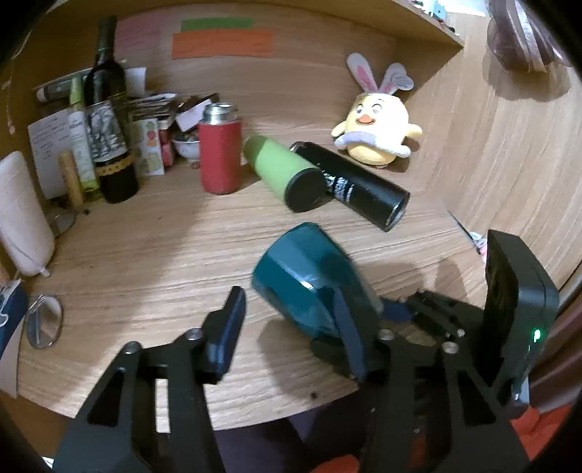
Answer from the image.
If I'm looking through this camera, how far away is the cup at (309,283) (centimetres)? 14.2 centimetres
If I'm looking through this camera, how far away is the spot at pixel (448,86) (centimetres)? 29.8 centimetres
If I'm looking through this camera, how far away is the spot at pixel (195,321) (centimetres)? 16.8 centimetres
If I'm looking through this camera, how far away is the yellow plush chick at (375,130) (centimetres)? 40.5 centimetres
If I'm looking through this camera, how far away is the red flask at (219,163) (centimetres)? 28.3 centimetres
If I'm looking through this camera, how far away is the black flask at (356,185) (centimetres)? 28.9 centimetres
